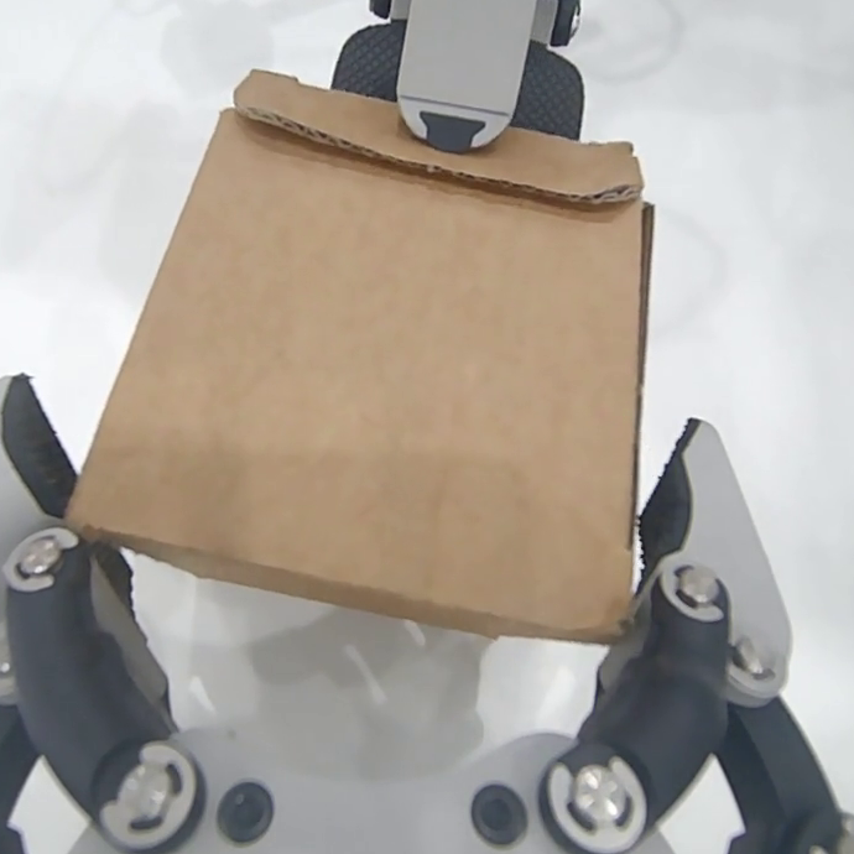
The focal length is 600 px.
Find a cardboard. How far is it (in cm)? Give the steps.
Pixel: (379, 388)
Edge pixels: (145, 307), (639, 406)
Size in the image = sqrt((639 - 145)^2 + (406 - 307)^2) = 504 px
Actual size ≈ 8.0 cm
Depth = focal length * actual size / size in the image = 600 * 8.0 / 504 = 9.5 cm
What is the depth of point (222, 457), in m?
0.084
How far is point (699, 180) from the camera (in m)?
0.216
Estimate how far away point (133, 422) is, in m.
0.087
